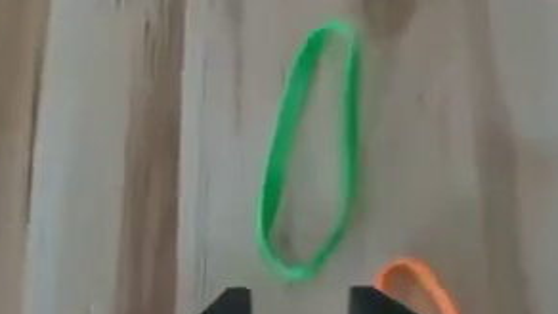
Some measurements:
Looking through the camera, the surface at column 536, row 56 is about 20 centimetres away.
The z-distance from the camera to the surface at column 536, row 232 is 18 centimetres.
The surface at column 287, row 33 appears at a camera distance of 20 centimetres.
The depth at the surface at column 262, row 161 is 18 centimetres.
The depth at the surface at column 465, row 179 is 18 centimetres.
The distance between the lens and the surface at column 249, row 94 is 19 centimetres.
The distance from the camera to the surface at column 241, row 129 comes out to 19 centimetres.
